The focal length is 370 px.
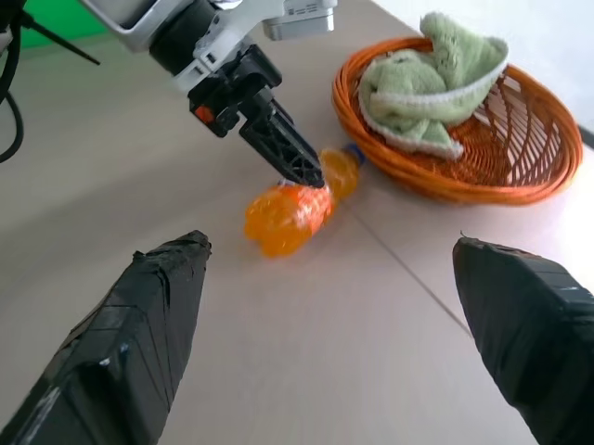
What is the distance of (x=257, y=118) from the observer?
0.230 meters

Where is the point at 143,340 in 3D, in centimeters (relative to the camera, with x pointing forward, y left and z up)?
(6.1, 2.5, -2.0)

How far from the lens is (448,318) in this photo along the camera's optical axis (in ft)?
1.082

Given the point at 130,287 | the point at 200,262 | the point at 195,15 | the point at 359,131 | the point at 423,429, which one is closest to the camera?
the point at 130,287

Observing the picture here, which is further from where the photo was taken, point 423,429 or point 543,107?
point 543,107

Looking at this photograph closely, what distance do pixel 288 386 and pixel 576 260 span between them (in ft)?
1.068

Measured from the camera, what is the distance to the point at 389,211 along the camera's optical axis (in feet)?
1.274

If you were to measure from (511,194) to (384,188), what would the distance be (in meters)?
0.124

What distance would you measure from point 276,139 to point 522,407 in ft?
0.667

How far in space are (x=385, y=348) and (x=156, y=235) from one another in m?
0.226

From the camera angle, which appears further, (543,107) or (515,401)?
(543,107)

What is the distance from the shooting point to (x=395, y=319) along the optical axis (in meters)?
0.323

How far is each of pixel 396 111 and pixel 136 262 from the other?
1.218 ft

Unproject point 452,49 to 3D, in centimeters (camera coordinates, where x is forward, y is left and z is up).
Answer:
(42.4, -18.4, 20.3)

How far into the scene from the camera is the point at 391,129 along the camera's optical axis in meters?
0.403

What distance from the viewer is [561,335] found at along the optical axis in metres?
0.061

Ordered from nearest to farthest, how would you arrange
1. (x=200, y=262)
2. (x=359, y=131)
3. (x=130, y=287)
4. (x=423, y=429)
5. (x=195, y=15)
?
(x=130, y=287) → (x=200, y=262) → (x=195, y=15) → (x=423, y=429) → (x=359, y=131)

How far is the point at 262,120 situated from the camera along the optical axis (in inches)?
9.11

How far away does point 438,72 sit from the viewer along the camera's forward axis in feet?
1.385

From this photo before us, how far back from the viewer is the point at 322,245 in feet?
1.164

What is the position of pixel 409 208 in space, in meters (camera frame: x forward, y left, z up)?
(0.395, -0.125, 0.017)

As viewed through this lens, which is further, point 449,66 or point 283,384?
point 449,66

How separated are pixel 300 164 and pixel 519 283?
0.657 ft
